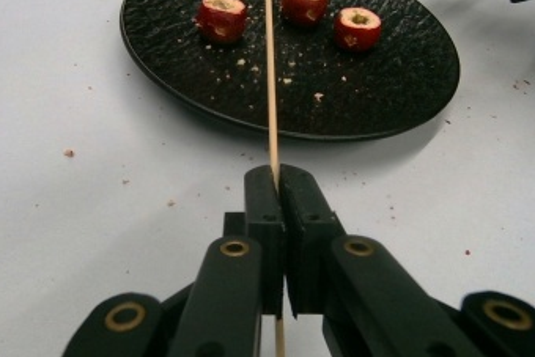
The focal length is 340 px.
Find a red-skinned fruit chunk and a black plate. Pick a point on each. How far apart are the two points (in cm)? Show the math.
Red-skinned fruit chunk: at (221, 13), depth ≈ 19.5 cm
Black plate: at (386, 87), depth ≈ 19.8 cm
Offset across the image ≈ 10.5 cm
Depth offset = 19.8 - 19.5 = 0.3 cm
Total distance = sqrt(offset across the image^2 + depth offset^2) = sqrt(10.5^2 + 0.3^2) = 10.5 cm
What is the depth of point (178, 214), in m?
0.149
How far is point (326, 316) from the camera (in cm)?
7.7
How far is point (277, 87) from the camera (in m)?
0.192
